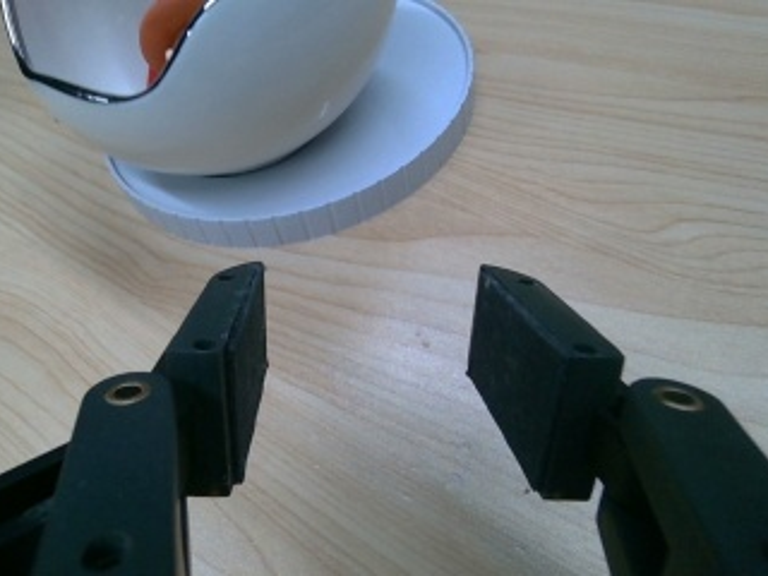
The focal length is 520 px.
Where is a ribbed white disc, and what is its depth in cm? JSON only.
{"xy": [349, 157], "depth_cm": 19.7}
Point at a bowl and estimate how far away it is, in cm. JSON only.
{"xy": [217, 63], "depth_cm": 13.7}
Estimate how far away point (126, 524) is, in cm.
5.0
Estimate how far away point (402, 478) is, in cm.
14.2
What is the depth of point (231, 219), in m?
0.19
